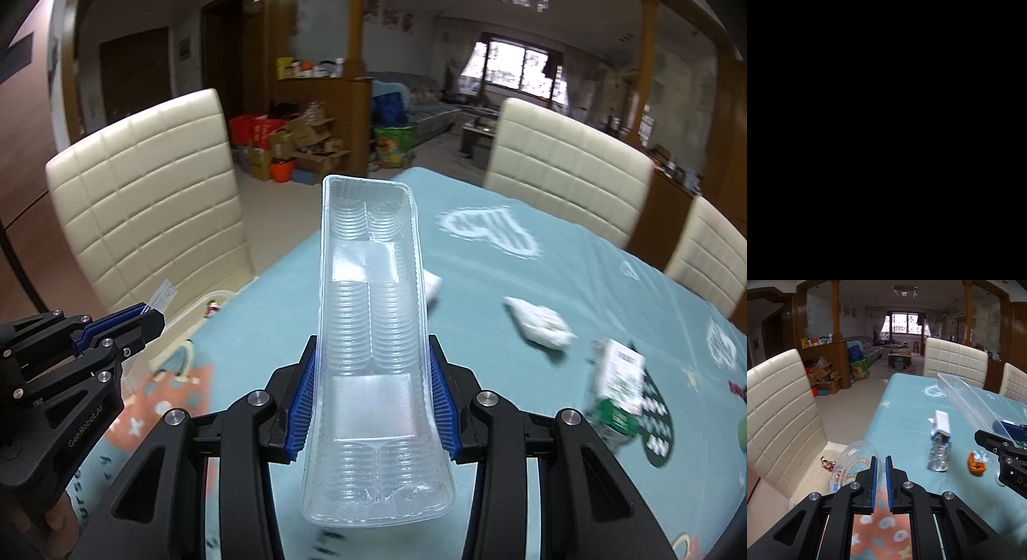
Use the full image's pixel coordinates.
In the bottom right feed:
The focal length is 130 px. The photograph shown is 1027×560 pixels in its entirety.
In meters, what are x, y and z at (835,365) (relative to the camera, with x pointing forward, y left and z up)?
(1.981, 0.861, 0.936)

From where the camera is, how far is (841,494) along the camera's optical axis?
2.53 inches

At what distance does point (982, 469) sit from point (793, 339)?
278.9cm

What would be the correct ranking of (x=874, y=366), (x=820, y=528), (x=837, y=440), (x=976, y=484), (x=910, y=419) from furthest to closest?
1. (x=874, y=366)
2. (x=837, y=440)
3. (x=910, y=419)
4. (x=976, y=484)
5. (x=820, y=528)

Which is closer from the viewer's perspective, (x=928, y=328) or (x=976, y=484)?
(x=976, y=484)

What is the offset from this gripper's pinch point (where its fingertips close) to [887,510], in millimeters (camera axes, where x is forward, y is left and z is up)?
(29, -7, -89)

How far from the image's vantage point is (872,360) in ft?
11.169

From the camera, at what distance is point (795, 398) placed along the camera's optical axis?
0.406m

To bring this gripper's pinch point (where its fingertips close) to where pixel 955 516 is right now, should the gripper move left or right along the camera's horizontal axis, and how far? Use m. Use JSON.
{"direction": "right", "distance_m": 0.041}

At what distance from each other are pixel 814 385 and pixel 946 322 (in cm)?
484.5

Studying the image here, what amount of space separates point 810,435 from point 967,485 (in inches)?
23.14

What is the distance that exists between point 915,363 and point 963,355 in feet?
11.520

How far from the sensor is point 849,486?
2.87 inches

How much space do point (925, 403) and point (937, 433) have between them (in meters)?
0.159

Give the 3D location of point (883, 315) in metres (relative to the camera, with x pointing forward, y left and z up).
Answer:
(4.295, 0.098, 4.446)

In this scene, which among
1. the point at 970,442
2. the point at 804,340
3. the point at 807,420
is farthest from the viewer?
the point at 804,340

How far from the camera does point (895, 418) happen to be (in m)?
0.333

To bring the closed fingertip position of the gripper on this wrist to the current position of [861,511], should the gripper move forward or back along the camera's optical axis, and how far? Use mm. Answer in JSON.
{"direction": "back", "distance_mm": 69}

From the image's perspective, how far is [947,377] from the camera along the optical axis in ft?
0.572

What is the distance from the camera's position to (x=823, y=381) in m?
1.965

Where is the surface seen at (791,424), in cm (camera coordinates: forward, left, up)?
(40.2, 35.7, -1.2)

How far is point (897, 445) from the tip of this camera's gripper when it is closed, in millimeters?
135

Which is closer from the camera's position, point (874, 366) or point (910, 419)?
point (910, 419)

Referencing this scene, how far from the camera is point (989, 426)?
14.7cm

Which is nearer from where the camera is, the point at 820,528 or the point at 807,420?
the point at 820,528

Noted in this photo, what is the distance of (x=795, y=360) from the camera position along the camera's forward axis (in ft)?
1.224

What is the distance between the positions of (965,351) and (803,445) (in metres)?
0.943
